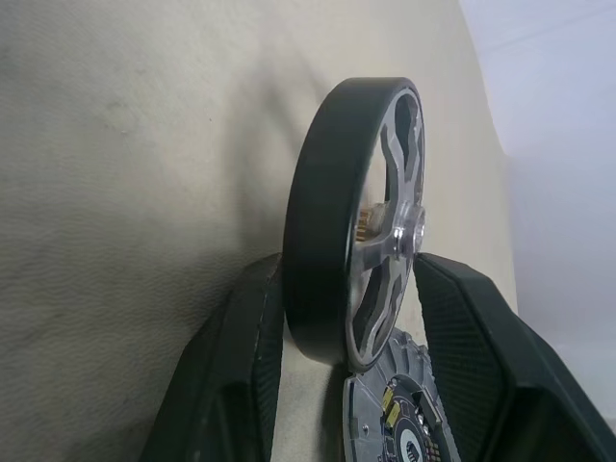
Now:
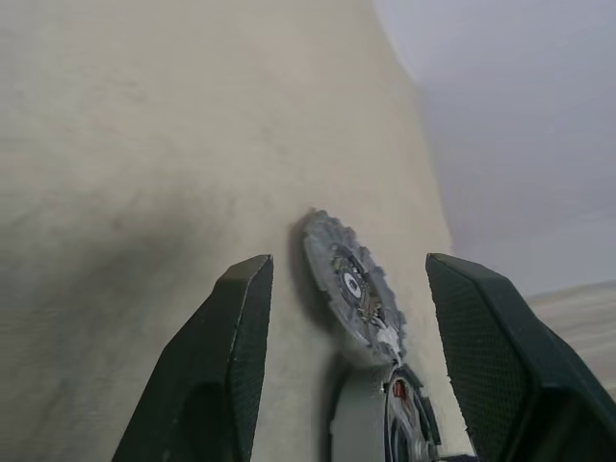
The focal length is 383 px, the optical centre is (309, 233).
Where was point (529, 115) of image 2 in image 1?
out of view
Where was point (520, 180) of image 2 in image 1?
out of view
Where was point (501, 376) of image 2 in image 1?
on the gripper
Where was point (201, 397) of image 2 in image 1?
on the gripper
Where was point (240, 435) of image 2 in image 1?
on the gripper
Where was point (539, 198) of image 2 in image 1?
out of view
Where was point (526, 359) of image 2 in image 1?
on the gripper
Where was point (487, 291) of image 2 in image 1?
on the gripper
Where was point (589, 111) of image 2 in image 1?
out of view
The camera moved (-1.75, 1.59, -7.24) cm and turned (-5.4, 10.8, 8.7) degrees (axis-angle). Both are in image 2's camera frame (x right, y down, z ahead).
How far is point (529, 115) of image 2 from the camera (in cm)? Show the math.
In image 1: out of view, so can't triangulate
Depth by eye ≈ 82.8 cm
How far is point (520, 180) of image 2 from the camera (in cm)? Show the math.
In image 1: out of view, so can't triangulate
Depth by eye ≈ 89.1 cm
